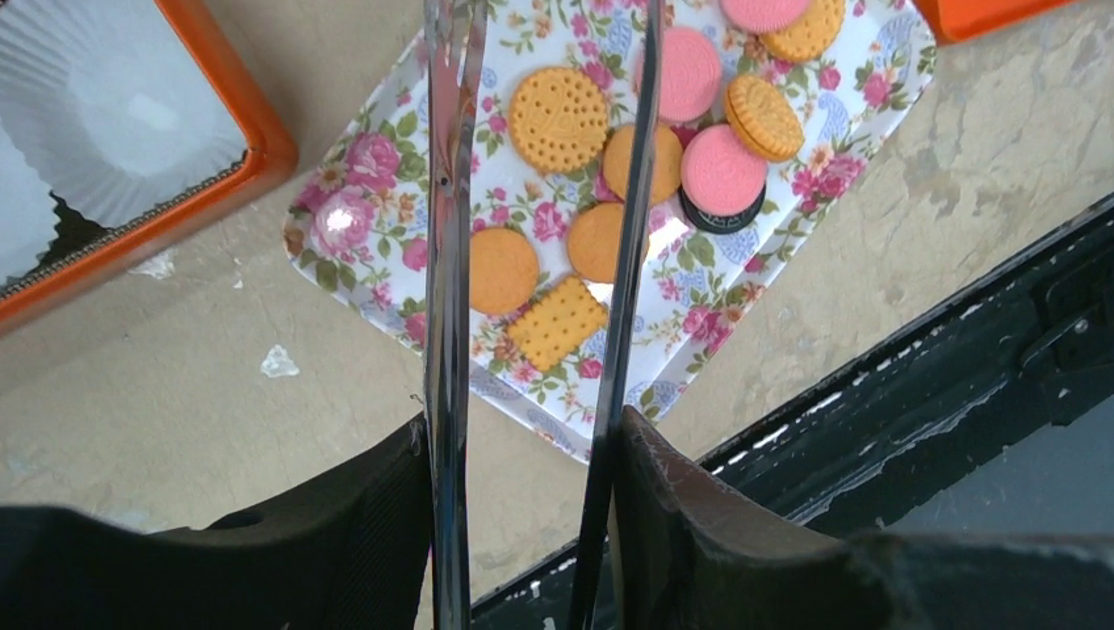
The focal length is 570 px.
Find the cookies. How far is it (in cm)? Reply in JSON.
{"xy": [558, 118], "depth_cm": 26.4}
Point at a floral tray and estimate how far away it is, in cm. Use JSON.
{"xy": [344, 217], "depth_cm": 26.4}
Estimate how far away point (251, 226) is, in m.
0.258
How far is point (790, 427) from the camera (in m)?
0.350
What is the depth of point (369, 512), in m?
0.082
